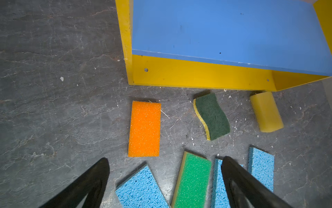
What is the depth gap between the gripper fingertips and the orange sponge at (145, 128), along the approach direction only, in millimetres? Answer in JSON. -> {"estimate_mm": 147}
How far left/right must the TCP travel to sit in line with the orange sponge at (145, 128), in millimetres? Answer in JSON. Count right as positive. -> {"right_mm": -47}
